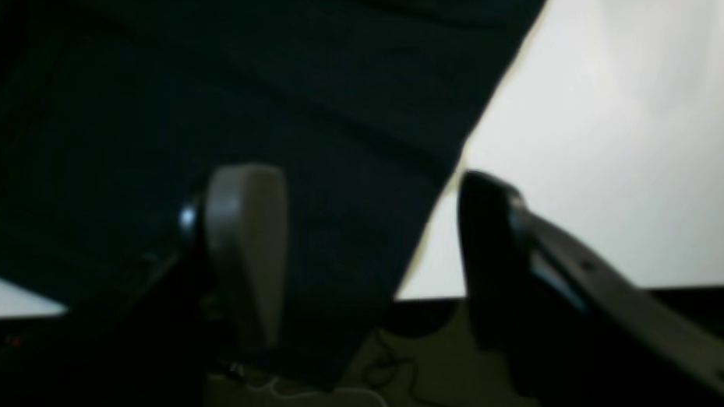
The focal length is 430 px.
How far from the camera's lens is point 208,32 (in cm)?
18.4

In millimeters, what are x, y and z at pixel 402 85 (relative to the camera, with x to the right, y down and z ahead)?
(18, -53, 197)

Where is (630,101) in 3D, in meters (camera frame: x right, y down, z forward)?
(0.143, -0.054, 0.227)

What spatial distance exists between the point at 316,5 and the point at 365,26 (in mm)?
24

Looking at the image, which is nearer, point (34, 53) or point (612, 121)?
point (34, 53)

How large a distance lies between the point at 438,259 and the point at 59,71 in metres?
0.169

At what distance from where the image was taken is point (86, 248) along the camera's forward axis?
15.6 cm

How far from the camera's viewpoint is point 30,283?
0.151 meters

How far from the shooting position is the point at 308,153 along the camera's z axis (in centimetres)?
18.1

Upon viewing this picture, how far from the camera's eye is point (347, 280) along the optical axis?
0.175m

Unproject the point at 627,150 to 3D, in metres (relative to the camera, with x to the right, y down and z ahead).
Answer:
(0.138, -0.027, 0.220)

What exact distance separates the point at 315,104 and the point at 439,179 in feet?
0.207

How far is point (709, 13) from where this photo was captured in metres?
0.255

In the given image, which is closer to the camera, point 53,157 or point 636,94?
point 53,157

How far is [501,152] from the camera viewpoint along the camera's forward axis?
20.3 centimetres

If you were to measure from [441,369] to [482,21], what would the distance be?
2.784 feet

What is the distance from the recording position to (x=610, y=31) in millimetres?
235

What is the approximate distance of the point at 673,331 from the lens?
0.059 m

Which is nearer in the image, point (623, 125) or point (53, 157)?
point (53, 157)

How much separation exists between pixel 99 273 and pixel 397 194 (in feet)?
0.389

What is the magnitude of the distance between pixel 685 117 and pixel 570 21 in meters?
0.083
